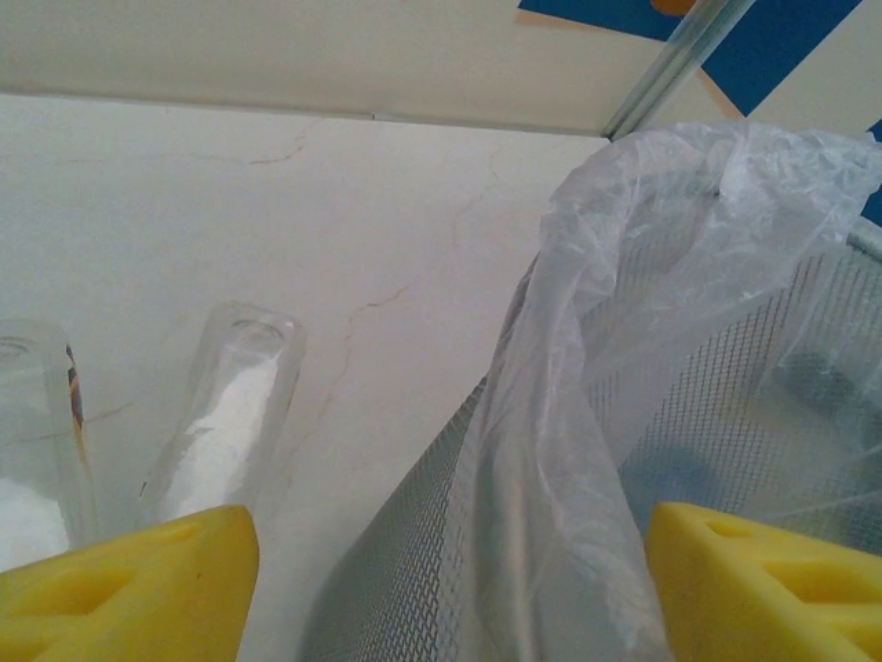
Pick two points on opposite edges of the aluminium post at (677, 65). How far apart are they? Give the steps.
Real size ≈ 4.7 cm
Edges: (661, 52), (688, 75)
Apparent size = √((688 - 661)² + (75 - 52)²) = 35 px
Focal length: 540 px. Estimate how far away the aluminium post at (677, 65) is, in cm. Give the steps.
Distance from the camera = focal length × real size / apparent size = 540 × 4.7 / 35 = 72.5 cm
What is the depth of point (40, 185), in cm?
38.7
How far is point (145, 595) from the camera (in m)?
0.06
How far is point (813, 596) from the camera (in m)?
0.07
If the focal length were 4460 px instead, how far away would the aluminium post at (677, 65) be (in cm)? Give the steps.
Distance from the camera = focal length × real size / apparent size = 4460 × 4.7 / 35 = 598.9 cm
